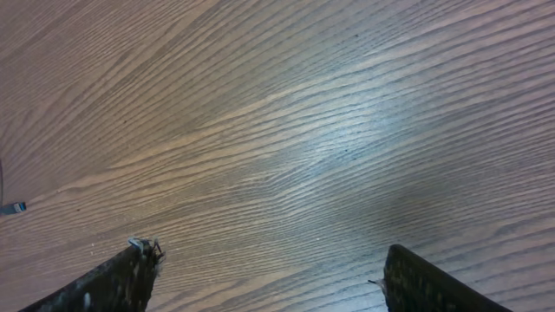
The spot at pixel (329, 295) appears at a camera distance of 255 millimetres.
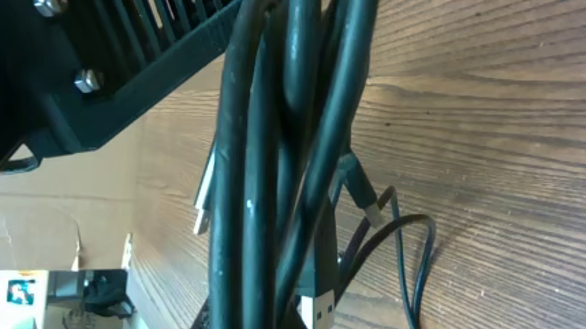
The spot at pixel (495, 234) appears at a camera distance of 267 millimetres.
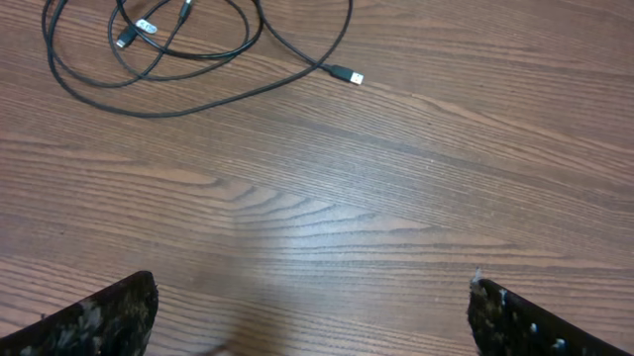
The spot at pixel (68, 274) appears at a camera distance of 317 millimetres.
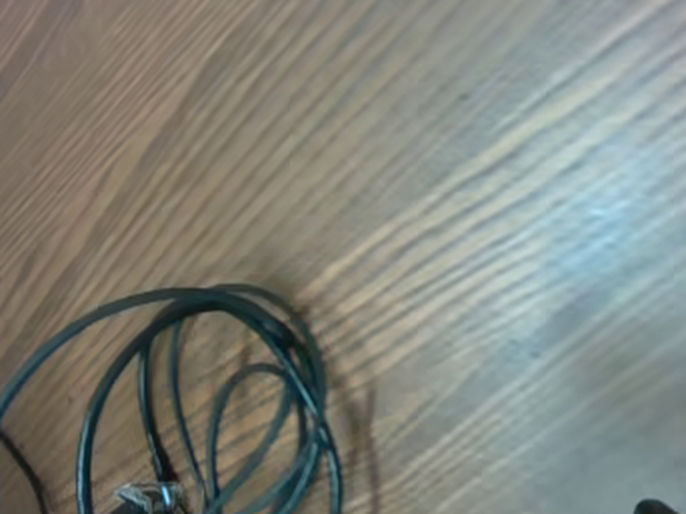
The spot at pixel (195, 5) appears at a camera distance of 329 millimetres.
